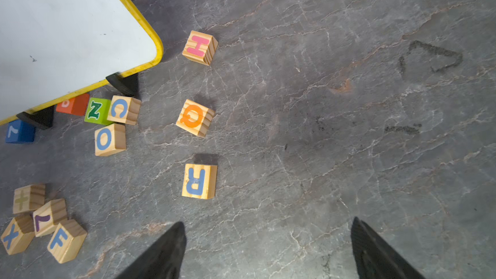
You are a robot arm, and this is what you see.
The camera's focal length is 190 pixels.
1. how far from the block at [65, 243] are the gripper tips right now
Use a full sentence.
The separation between the fingertips and the block at [65, 243] measures 0.27 m.
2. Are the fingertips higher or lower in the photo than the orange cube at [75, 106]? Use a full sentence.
The fingertips are lower in the photo.
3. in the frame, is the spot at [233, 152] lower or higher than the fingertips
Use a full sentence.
The spot at [233, 152] is higher in the frame.
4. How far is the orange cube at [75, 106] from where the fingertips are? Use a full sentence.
The gap from the gripper tips to the orange cube at [75, 106] is around 0.30 m.
